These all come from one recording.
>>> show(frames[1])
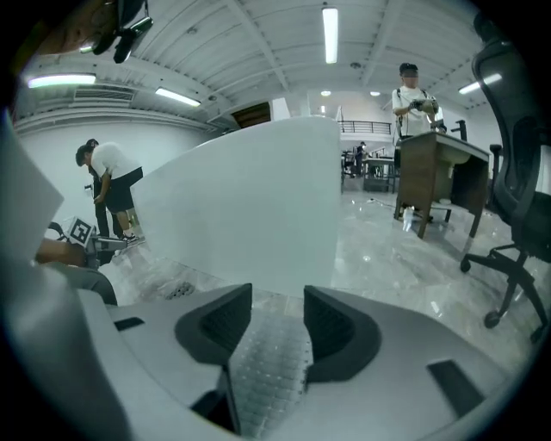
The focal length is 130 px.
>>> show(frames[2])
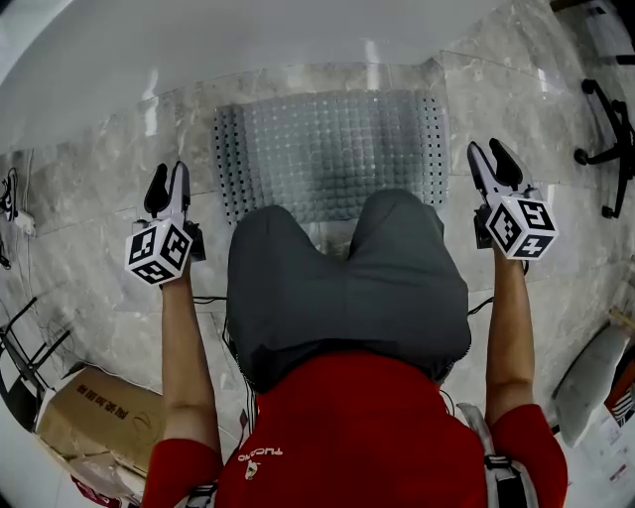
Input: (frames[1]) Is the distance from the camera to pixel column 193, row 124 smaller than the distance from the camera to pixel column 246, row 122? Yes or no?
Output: yes
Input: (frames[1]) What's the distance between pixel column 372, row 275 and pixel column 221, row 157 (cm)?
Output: 77.3 cm
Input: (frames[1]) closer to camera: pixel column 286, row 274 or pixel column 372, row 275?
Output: pixel column 286, row 274
